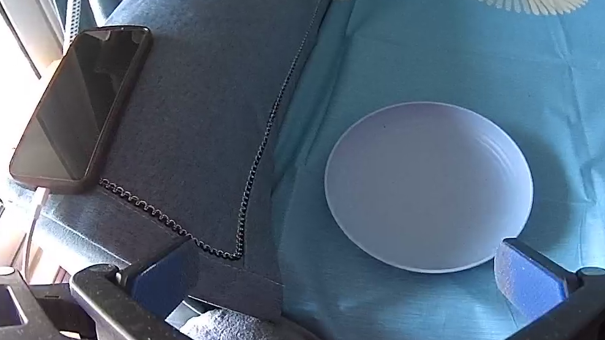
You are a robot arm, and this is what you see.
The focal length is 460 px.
How far from the camera would you say the black smartphone located at 62,149 is (mm)?
Answer:
Around 268 mm.
Check whether the width of the plate located at 429,185 is under 400 mm.
Answer:
Yes.
How far is the blue cloth located at 562,83 from where the picture was taken (mm)?
Answer:
Around 524 mm.
